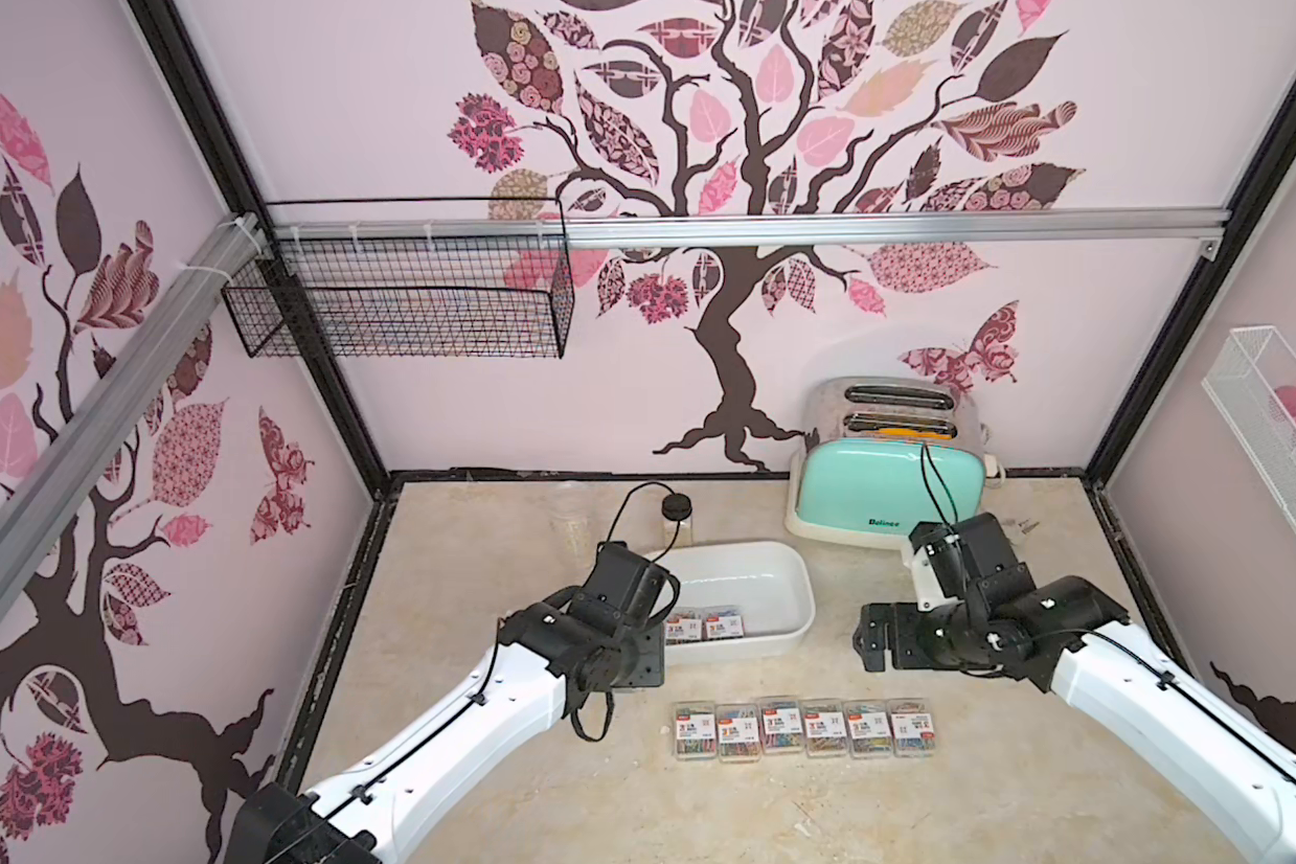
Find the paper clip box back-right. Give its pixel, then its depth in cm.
(825, 721), 93.4 cm
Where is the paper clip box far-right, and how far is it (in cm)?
(780, 721), 93.3 cm
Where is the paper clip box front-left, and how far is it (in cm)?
(695, 724), 93.0 cm
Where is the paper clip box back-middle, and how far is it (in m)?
(870, 723), 0.931 m
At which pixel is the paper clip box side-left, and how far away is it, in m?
(735, 729), 0.929 m
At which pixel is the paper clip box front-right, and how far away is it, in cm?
(914, 735), 92.3 cm
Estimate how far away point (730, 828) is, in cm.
87.9
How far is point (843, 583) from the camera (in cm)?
110.5
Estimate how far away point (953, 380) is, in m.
1.15
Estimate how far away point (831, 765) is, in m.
0.93
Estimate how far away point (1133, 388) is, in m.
1.14
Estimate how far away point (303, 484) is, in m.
1.06
